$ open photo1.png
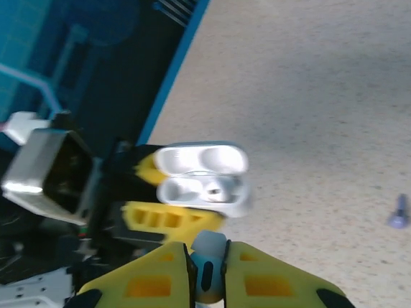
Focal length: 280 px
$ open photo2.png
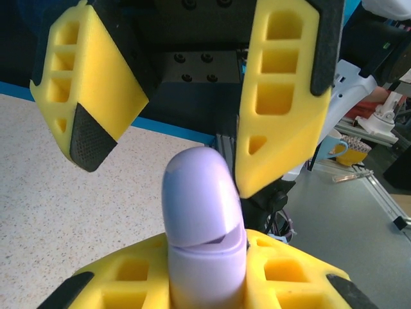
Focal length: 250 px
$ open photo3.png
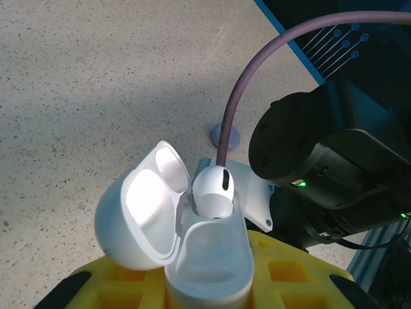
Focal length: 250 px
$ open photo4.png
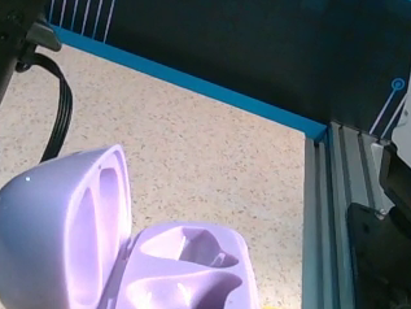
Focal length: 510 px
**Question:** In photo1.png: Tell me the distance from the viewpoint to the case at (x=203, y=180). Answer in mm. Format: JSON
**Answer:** {"result_mm": 174}

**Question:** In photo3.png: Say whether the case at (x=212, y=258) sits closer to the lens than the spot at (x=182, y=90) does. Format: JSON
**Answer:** {"result": true}

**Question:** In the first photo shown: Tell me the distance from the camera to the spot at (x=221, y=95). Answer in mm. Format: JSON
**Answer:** {"result_mm": 548}

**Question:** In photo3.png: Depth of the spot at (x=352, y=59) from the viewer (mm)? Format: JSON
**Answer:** {"result_mm": 655}

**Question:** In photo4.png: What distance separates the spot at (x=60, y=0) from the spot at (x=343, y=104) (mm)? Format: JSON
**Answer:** {"result_mm": 451}

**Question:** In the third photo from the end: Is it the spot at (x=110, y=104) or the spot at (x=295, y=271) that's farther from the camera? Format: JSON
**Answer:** {"result": "spot at (x=110, y=104)"}

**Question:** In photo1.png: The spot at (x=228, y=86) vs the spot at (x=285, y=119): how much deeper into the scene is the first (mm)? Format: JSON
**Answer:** {"result_mm": 121}

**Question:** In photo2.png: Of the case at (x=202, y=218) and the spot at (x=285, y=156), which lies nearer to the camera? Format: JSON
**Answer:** {"result": "case at (x=202, y=218)"}

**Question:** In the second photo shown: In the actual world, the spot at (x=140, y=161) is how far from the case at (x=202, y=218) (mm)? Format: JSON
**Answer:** {"result_mm": 529}

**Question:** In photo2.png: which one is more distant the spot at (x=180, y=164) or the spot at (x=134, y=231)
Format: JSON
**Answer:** {"result": "spot at (x=134, y=231)"}

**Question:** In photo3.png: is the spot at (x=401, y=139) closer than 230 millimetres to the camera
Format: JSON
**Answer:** {"result": true}

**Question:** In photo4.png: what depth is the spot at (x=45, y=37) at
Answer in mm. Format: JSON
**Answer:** {"result_mm": 235}

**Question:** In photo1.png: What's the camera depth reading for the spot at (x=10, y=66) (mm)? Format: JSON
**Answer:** {"result_mm": 576}

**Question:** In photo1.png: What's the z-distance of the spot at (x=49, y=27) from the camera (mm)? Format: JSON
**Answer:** {"result_mm": 594}

